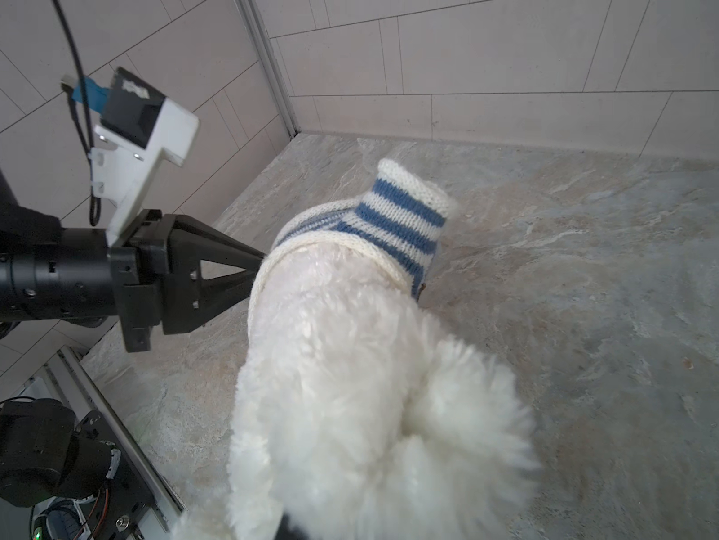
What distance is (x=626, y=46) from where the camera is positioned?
0.464 m

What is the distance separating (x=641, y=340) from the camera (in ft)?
1.152

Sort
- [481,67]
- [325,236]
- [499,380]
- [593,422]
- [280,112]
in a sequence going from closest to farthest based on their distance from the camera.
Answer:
[499,380], [325,236], [593,422], [481,67], [280,112]

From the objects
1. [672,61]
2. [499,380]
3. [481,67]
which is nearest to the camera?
[499,380]

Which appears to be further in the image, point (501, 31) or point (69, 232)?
point (501, 31)

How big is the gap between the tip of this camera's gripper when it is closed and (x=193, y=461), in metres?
0.377

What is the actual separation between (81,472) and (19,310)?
0.292 metres

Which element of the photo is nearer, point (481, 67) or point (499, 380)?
point (499, 380)

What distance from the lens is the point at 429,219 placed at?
0.163m

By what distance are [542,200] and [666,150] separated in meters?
0.188

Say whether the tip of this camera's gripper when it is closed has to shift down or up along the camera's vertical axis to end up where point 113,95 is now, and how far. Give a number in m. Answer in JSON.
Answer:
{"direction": "up", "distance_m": 0.143}

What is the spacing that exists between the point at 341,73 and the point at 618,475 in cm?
75.1

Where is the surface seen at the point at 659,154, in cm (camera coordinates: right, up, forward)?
(43.9, 15.8, 51.8)

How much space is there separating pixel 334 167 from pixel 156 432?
570 mm

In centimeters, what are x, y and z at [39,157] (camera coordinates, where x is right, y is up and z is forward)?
(-53.7, 17.9, 46.1)

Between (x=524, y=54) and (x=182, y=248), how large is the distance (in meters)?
0.575

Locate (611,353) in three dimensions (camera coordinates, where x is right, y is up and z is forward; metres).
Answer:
(0.264, -0.083, 0.349)

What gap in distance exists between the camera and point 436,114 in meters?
0.651

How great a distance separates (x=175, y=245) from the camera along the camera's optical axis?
0.179 metres

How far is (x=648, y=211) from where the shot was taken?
1.467ft

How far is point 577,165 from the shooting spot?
0.525 meters

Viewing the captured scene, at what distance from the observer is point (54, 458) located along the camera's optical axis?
27.7 cm

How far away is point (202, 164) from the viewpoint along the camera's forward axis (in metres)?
0.692

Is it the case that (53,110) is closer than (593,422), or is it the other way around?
(593,422)

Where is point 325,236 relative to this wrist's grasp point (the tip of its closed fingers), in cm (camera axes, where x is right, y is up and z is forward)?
(-0.6, 7.2, 6.3)

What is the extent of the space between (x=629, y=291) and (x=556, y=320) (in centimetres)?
8.5

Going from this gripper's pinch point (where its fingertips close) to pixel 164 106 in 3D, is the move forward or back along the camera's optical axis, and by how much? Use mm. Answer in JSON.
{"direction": "forward", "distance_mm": 73}
